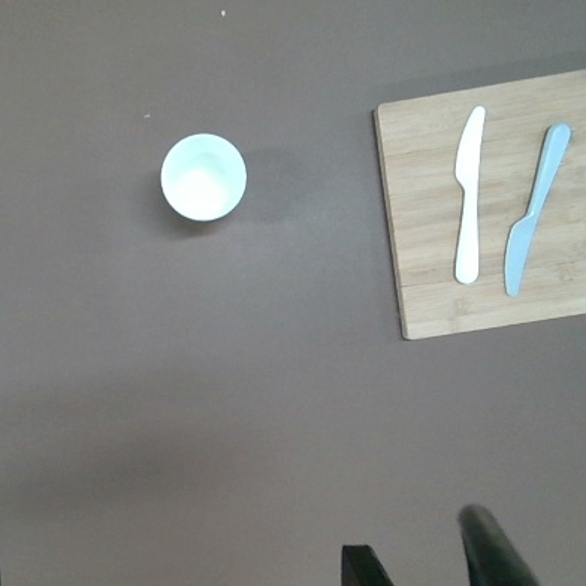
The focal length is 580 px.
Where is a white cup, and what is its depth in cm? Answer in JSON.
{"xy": [202, 169], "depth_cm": 54.9}
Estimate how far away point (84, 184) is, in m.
0.60
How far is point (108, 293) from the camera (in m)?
0.61
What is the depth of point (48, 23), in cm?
58.6
